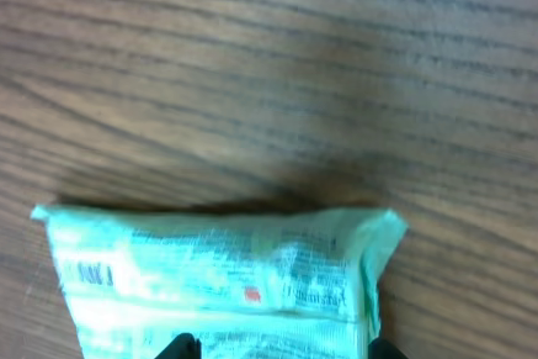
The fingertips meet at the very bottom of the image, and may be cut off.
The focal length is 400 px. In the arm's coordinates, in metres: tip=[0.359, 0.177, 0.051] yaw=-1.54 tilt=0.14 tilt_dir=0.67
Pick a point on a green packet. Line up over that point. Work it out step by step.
Green packet: at (257, 281)
Going straight down, the gripper lands at: (302, 291)
Error right in the picture ≈ -0.014 m
Error up in the picture ≈ 0.001 m
Picture right, in the arm's axes = (cos(yaw), sin(yaw)) = (cos(-1.54), sin(-1.54)) = (0.031, -1.000)
Picture up, in the arm's axes = (-sin(yaw), cos(yaw)) = (1.000, 0.031)
Move = error right * picture right + error up * picture up = -0.014 * (0.031, -1.000) + 0.001 * (1.000, 0.031) = (0.001, 0.014) m
Goal = tip + move = (0.359, 0.177) + (0.001, 0.014) = (0.360, 0.191) m
Length of the move = sqrt(0.001^2 + 0.014^2) = 0.014 m
Lined up before the move (within 0.02 m)? 0.014 < 0.02, so yes
